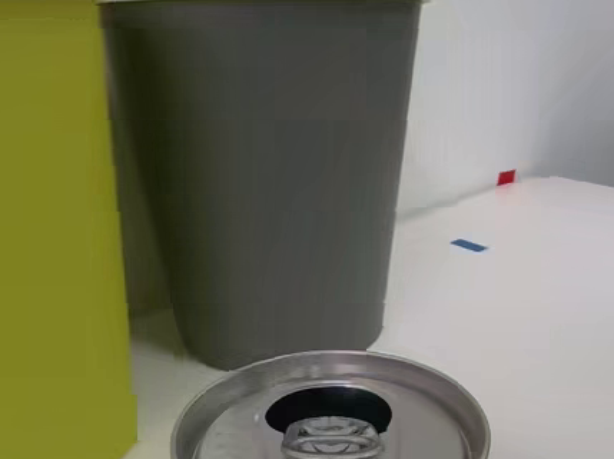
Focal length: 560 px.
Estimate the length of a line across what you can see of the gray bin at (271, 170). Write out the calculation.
Actual span: about 16.0 cm
Edges: (144, 184), (398, 179)
Apparent span = sqrt((398 - 144)^2 + (184 - 179)^2) = 254 px
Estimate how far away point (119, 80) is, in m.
0.308
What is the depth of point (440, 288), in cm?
50.3
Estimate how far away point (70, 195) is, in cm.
23.3
